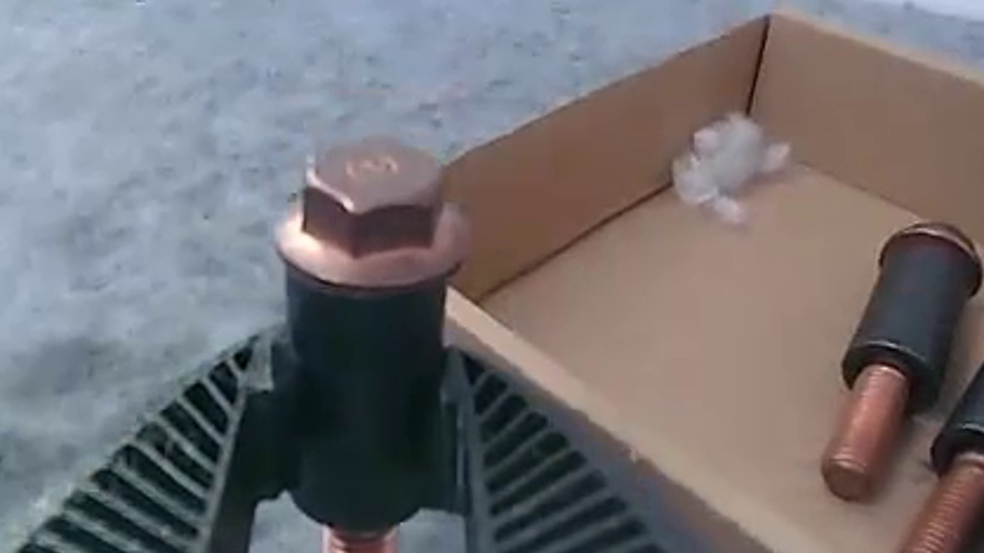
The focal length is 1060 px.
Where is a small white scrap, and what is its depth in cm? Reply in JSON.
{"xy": [728, 161], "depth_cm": 27.0}
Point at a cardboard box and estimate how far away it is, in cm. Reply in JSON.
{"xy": [589, 161], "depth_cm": 25.0}
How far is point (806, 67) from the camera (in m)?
0.28
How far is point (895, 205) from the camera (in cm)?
26.9
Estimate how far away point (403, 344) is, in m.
0.11
